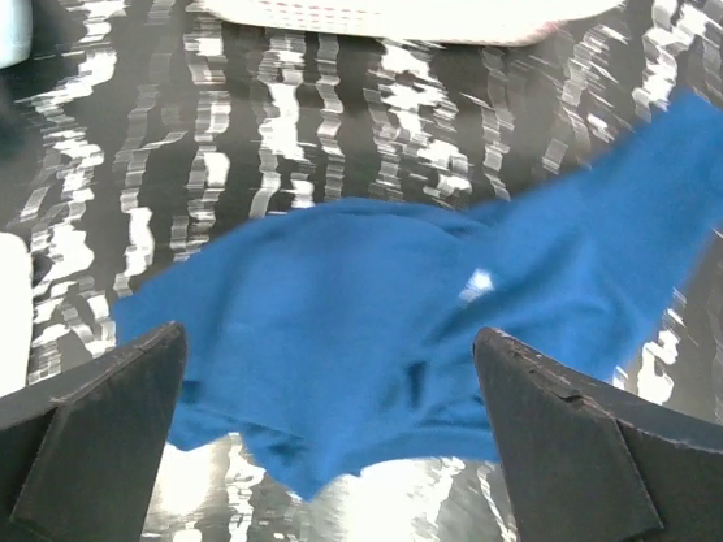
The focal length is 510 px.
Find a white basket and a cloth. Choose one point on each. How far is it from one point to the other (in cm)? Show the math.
White basket: at (291, 3), depth ≈ 34.8 cm
Cloth: at (332, 317), depth ≈ 32.7 cm
Offset in the image plane ≈ 21.7 cm
Depth offset = 34.8 − 32.7 = 2.1 cm
Straight-line distance = √(offset in the image plane² + depth offset²) = √(21.7² + 2.1²) = 21.8 cm
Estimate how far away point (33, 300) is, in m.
0.382
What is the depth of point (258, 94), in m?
0.407
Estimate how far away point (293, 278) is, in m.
0.333
